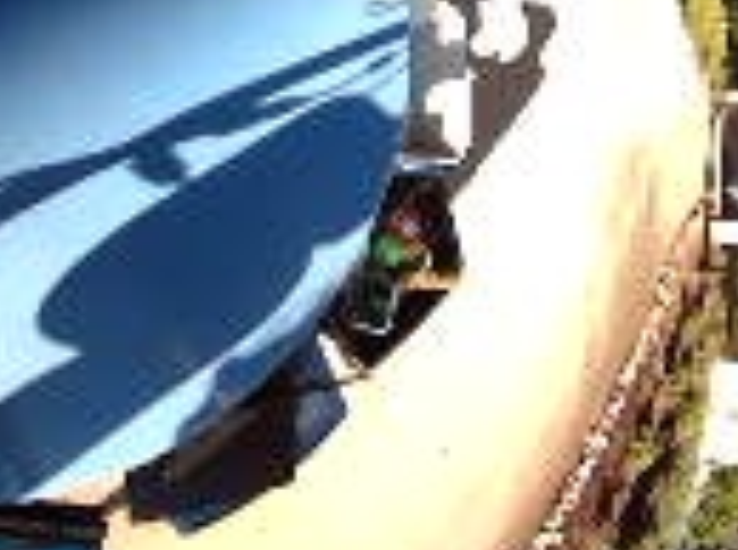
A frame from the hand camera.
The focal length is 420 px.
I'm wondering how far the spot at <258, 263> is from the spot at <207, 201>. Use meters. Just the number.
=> 0.087
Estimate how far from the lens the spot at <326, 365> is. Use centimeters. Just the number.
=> 88.4
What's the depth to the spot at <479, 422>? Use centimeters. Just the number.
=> 255.2
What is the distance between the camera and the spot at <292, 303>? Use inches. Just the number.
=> 18.6
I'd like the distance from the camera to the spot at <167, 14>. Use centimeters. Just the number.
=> 31.2
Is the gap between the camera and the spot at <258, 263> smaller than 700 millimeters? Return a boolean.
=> True
